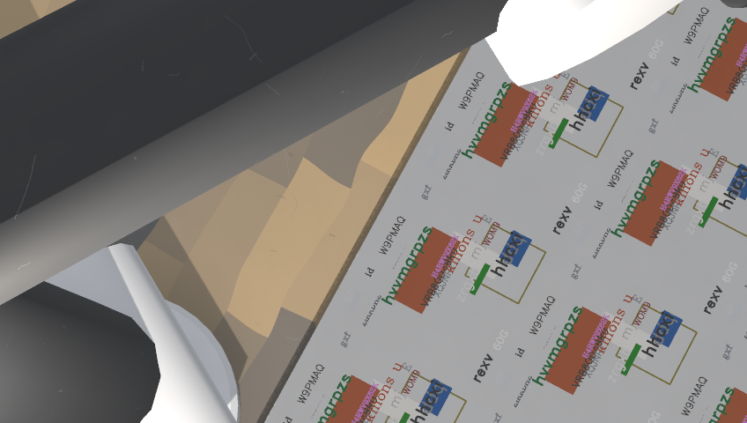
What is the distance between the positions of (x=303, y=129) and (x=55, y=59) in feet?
0.31

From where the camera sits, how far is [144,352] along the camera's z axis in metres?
1.23

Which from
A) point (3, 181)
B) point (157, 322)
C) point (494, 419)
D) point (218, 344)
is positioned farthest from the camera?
point (494, 419)

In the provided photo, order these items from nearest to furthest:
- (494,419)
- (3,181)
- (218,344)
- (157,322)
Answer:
(3,181), (157,322), (218,344), (494,419)

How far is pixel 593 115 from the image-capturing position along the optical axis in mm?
2437

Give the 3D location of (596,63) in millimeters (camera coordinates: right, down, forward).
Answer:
(228, -152, 2447)

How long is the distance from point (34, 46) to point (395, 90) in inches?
27.33

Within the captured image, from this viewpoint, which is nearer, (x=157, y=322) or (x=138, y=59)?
(x=138, y=59)

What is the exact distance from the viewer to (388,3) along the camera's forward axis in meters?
0.83

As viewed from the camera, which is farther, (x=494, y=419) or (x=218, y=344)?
(x=494, y=419)

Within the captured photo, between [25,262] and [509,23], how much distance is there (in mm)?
195

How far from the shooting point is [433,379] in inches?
93.84

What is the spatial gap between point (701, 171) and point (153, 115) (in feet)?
5.51

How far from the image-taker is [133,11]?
808 millimetres

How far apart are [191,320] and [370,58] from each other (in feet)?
2.00

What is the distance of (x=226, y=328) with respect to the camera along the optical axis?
4.771 feet

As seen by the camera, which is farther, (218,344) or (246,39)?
(218,344)

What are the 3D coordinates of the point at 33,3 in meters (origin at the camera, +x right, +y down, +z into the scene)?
(-0.212, -0.129, 1.492)

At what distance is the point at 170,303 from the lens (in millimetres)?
1424

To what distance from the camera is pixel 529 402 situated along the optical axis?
7.808ft

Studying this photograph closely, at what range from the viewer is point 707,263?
7.901ft

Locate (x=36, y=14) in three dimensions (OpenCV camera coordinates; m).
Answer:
(-0.210, -0.123, 1.491)

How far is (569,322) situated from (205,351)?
102.4cm
